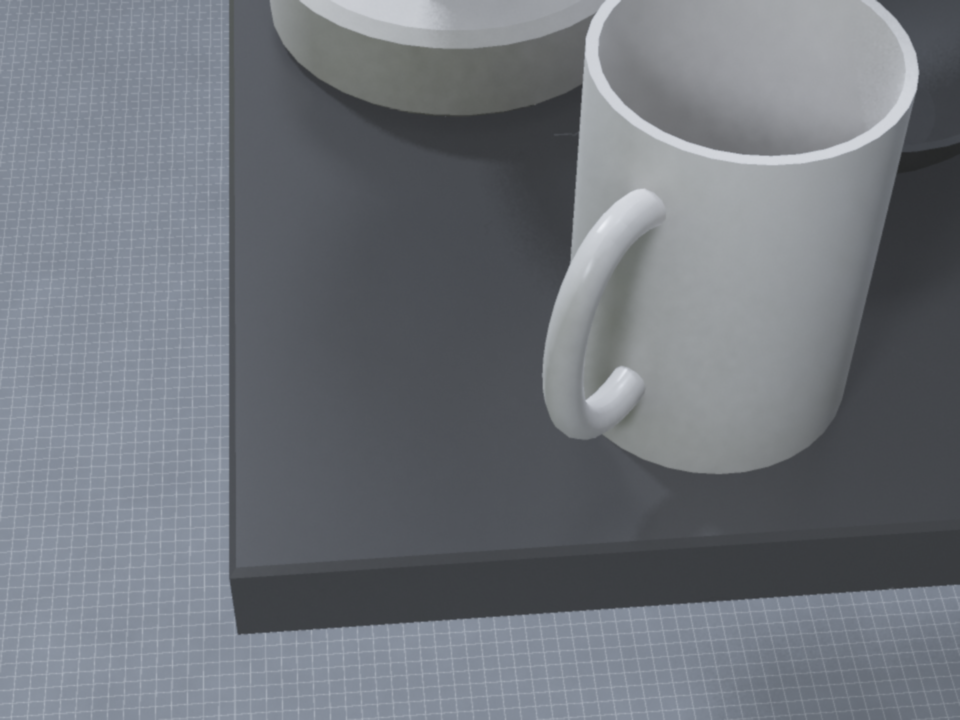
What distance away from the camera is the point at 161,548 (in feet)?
4.445

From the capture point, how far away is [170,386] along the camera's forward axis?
1462 mm

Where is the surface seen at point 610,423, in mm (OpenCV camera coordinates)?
(34, 16, 478)

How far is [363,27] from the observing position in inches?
22.91

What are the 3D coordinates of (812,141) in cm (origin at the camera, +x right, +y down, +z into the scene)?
(9.1, -6.0, 50.3)

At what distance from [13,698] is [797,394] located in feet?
2.978

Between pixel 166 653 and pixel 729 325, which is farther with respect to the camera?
pixel 166 653

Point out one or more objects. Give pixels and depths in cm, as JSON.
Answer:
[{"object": "mug", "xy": [725, 232], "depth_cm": 43.7}]

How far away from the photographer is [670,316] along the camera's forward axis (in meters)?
0.463

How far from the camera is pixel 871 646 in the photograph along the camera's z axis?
1.305 meters

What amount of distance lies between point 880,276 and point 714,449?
0.097m

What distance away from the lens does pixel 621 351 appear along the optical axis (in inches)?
19.03

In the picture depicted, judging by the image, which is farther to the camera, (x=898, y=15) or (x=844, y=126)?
(x=898, y=15)

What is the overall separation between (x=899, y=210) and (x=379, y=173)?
0.537 feet

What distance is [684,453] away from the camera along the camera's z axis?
0.499 meters

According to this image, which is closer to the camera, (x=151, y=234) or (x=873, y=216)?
(x=873, y=216)

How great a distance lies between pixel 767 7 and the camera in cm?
48.1
